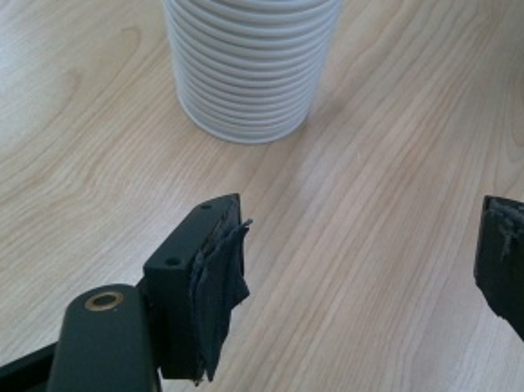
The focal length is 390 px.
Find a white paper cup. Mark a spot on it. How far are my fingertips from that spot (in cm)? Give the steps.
Where the fingertips would meet: pixel (354, 243), depth: about 11.4 cm
White paper cup: pixel (248, 44), depth: about 14.4 cm
Forward = object depth - fingertip depth = 14.4 - 11.4 = 3.0 cm
Right of the fingertips: about -3.6 cm
Down from the fingertips: about -7.1 cm
Distance = sqrt(forward^2 + right^2 + down^2) = sqrt(3.0^2 + (-3.6)^2 + (-7.1)^2) = 8.5 cm
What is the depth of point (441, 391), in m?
0.172
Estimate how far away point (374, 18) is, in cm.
26.0
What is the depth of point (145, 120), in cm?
19.4
